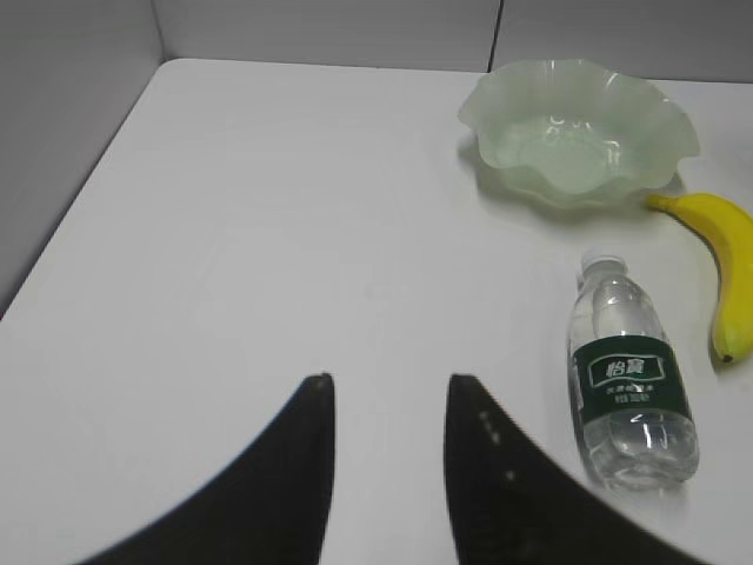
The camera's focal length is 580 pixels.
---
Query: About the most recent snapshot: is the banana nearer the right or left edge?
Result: right
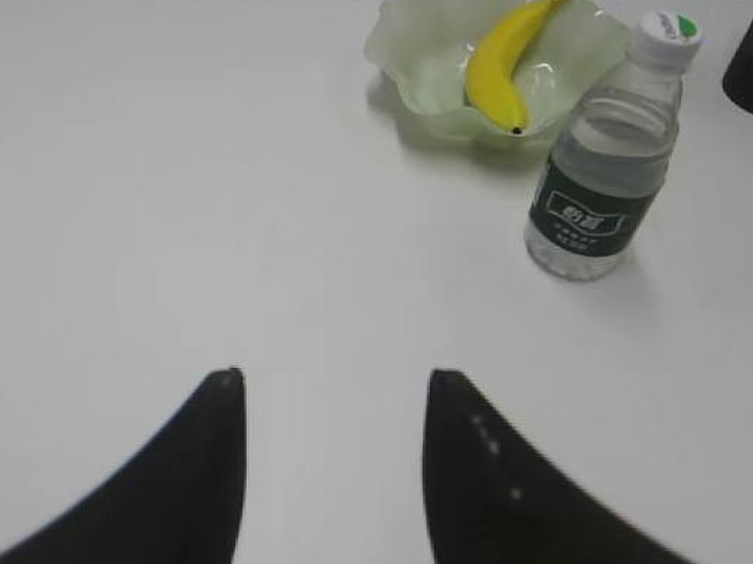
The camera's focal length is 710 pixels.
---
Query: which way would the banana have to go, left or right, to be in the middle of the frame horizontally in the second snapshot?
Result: left
